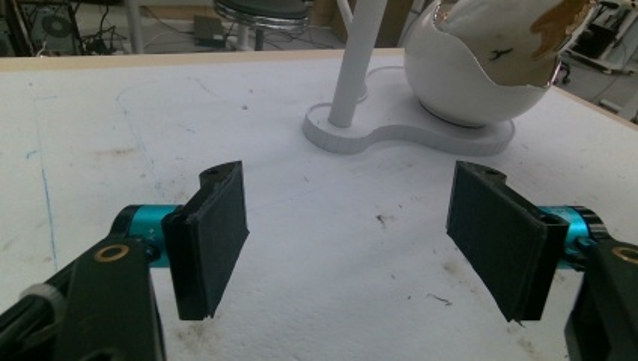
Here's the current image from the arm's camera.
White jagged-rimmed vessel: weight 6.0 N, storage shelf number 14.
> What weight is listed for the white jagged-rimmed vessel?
Its listed weight is 6.0 N.
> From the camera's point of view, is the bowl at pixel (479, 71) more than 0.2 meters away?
yes
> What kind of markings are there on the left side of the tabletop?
Faint blue lines
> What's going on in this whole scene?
A gripper with two dark jaws and teal fittings is held open above a white work surface with nothing between its jaws. Farther back, a pale post rises from a curvy flat base, next to a round white vessel with a jagged, shiny rim. Behind the table are a dark-seated stool, cables and other equipment on the floor.
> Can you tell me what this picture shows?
It shows the two black jaws of a gripper over a scuffed white tabletop, with a white post on a flat base and a rounded white bowl-like vessel beyond them.
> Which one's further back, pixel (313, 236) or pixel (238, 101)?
pixel (238, 101)
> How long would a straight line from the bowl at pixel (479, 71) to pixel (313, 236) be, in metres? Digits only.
0.191
